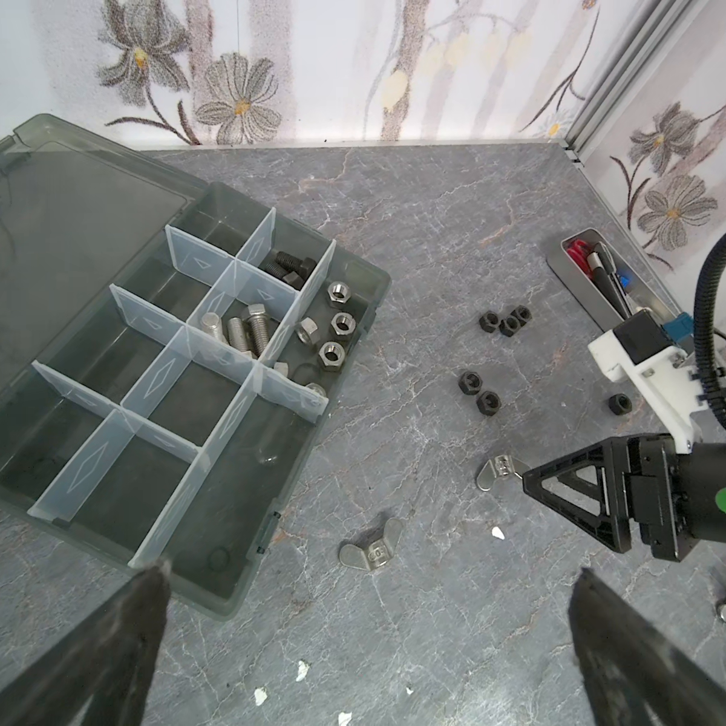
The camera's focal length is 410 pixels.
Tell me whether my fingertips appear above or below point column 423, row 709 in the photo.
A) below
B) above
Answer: B
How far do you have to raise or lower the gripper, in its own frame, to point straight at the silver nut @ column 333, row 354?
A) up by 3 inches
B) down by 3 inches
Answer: B
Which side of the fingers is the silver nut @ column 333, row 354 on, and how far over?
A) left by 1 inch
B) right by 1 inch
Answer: A
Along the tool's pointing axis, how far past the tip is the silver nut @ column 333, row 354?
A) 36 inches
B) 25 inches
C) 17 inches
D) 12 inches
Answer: D
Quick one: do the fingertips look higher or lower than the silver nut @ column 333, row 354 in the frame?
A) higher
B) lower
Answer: B
